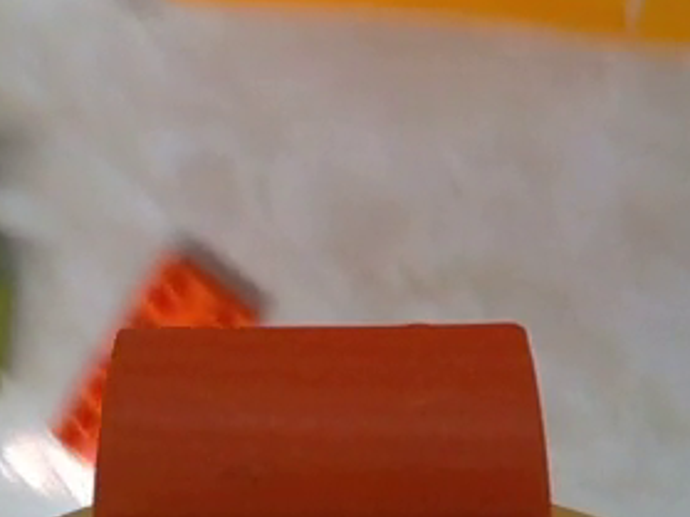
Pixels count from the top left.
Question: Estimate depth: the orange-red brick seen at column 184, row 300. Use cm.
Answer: 25.5 cm from the camera.

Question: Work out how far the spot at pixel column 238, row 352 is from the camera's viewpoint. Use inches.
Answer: About 3.1 in.

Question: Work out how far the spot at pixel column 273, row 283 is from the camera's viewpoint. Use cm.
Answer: It's about 26.0 cm away.

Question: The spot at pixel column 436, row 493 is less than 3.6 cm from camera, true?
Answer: No

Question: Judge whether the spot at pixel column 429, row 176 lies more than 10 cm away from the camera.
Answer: Yes

